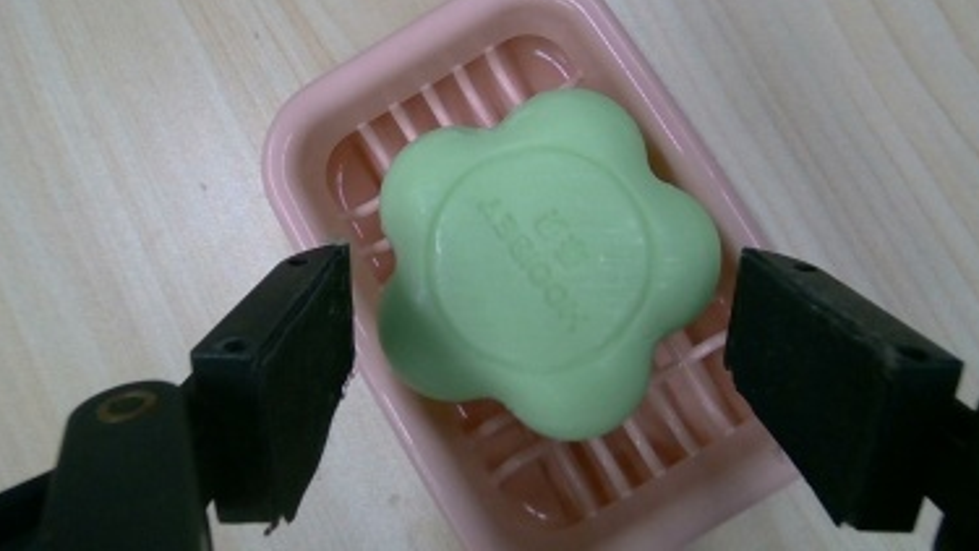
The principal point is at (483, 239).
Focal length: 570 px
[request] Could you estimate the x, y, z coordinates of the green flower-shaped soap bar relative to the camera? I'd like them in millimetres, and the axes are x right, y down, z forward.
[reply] (13, 2, 96)
